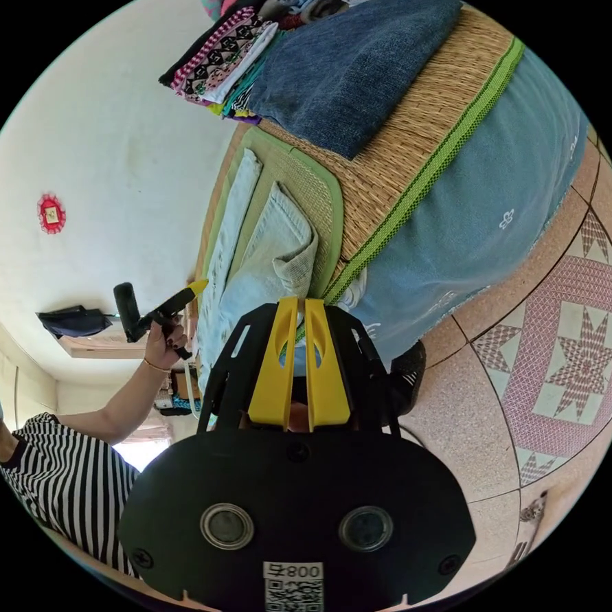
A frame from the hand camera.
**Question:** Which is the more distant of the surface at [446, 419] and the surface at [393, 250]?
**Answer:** Probably the surface at [446, 419].

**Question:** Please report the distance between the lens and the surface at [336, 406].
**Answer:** That's 2.5 inches.

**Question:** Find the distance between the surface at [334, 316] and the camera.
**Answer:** Approximately 4.0 inches.

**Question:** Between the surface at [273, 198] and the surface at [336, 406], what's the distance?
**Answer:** Roughly 11.0 inches.

